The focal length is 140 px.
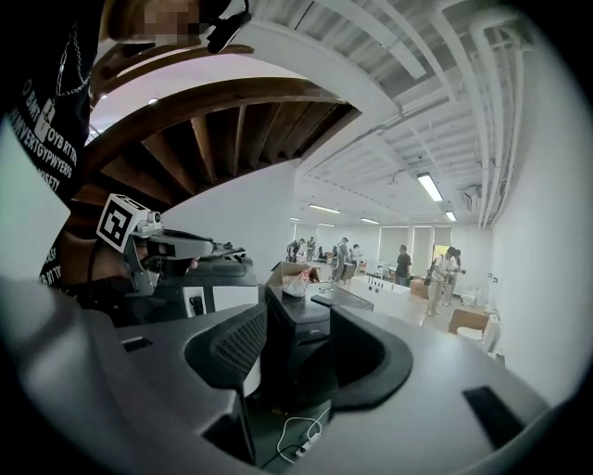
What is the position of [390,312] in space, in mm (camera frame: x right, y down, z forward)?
(2115, 1791, 2658)

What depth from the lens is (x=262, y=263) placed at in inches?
78.75

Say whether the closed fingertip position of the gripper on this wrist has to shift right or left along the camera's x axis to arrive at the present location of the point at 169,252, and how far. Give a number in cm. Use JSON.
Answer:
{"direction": "left", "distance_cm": 20.2}

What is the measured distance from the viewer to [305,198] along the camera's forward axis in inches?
178.99

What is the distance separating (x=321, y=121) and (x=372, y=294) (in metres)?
3.692

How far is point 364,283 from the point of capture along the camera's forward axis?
3447 millimetres

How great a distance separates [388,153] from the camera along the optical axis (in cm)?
152.9

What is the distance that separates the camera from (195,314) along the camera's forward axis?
18.04 inches

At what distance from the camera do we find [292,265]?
168.5cm

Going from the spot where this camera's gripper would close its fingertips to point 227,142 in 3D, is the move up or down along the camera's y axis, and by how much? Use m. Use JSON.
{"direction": "up", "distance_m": 0.808}

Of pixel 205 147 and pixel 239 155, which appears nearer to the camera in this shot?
pixel 205 147

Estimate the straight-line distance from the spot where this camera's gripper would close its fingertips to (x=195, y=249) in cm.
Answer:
19.4

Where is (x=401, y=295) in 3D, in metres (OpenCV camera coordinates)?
(2.263, 1.340, 2.542)

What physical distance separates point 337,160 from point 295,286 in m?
2.222

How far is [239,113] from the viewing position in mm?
648

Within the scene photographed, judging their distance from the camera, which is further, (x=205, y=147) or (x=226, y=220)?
(x=226, y=220)

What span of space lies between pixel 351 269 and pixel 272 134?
4999 millimetres

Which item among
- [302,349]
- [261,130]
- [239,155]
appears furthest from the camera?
[239,155]

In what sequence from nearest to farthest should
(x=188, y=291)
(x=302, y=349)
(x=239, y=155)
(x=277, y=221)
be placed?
(x=188, y=291) < (x=302, y=349) < (x=239, y=155) < (x=277, y=221)

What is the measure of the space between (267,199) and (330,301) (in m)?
1.606

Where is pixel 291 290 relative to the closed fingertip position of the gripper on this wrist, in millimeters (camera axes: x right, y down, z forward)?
(-44, 314, 771)

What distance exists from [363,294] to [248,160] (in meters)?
3.926

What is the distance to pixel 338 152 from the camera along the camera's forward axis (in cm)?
159.9

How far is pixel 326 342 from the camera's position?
63.7cm

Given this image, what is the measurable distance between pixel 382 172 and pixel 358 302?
8.105ft

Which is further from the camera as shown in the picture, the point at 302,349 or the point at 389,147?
the point at 389,147

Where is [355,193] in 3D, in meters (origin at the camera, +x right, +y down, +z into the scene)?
(1.526, -1.127, 3.571)
